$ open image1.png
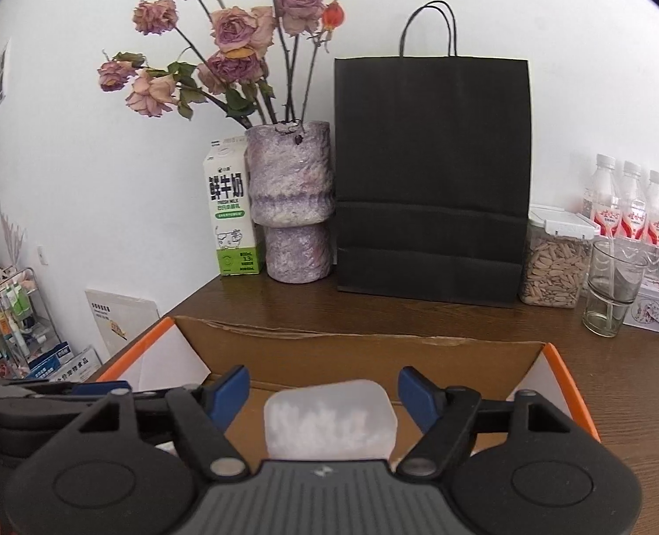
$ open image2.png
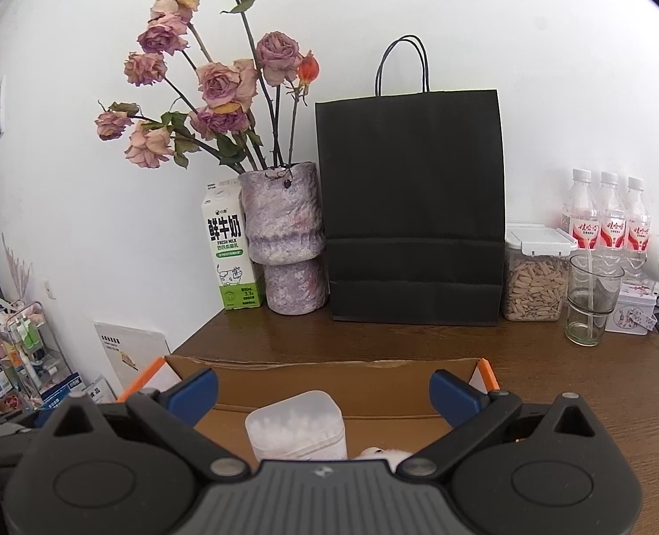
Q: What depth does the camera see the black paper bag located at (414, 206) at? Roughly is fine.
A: 0.43 metres.
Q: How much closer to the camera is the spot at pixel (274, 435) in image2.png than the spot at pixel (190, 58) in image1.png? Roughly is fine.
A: 0.32 metres.
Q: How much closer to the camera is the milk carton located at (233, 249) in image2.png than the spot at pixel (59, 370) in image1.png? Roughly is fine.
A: 0.38 metres.
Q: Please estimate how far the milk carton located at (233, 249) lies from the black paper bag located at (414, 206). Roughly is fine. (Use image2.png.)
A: 0.32 metres.
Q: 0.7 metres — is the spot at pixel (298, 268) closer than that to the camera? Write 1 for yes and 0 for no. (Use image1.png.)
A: 1
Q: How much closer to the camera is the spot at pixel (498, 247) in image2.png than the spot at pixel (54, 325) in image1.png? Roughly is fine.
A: 0.82 metres.
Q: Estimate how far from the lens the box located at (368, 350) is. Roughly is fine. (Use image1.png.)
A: 0.25 metres.
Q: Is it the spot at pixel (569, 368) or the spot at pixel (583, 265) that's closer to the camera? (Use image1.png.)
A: The spot at pixel (569, 368).
